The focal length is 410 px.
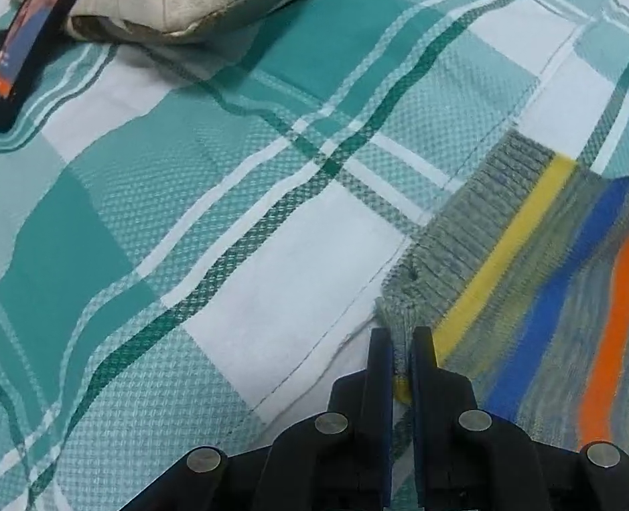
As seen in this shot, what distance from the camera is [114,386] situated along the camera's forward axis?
11.5cm

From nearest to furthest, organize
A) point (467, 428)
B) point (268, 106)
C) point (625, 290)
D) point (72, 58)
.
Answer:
point (467, 428), point (625, 290), point (268, 106), point (72, 58)

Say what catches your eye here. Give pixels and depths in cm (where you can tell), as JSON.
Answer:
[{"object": "lit phone", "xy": [47, 12]}, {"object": "grey ribbed cuff", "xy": [449, 253], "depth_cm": 11.7}]

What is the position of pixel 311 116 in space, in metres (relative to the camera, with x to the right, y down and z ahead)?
(-0.002, -0.052, 0.153)

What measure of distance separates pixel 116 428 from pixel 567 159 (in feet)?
0.575

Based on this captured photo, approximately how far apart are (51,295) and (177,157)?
7.1 centimetres

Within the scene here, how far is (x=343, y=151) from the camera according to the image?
5.63 inches

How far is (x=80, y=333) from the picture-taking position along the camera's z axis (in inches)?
4.88

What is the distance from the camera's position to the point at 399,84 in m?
0.147

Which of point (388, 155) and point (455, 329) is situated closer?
point (455, 329)

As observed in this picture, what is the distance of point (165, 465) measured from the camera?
0.341 ft

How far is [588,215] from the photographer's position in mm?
110

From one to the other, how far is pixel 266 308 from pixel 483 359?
0.063 metres

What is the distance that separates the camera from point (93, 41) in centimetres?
20.6

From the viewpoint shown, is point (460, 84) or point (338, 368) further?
point (460, 84)

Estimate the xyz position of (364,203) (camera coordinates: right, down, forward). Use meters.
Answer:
(0.016, -0.017, 0.133)

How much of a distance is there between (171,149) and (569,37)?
7.69 inches

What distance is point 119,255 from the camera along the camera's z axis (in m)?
0.135
